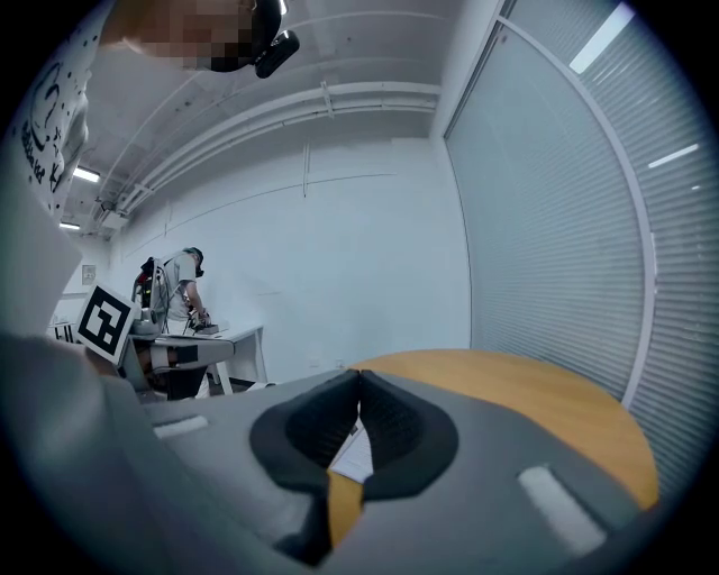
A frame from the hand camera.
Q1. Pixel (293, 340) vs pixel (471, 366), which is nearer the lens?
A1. Pixel (471, 366)

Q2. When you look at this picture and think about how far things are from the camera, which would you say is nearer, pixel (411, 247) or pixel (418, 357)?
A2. Pixel (418, 357)

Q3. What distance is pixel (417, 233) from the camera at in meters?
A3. 1.4 m

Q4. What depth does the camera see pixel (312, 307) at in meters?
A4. 1.5 m

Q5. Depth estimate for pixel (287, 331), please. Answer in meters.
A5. 1.6 m

